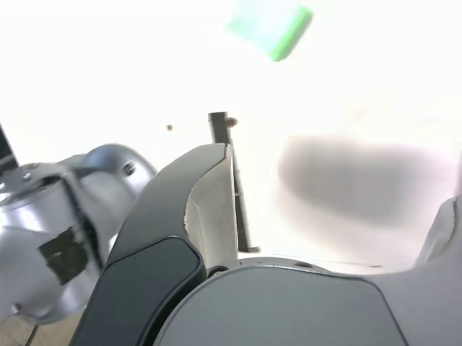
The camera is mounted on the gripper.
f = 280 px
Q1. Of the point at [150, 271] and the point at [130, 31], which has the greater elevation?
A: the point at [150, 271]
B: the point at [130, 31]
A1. A

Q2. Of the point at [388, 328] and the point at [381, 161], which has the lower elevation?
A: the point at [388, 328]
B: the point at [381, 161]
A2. B

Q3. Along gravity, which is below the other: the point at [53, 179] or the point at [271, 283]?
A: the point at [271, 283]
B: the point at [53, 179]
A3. B

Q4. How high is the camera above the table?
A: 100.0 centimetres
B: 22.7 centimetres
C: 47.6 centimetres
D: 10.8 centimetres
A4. B

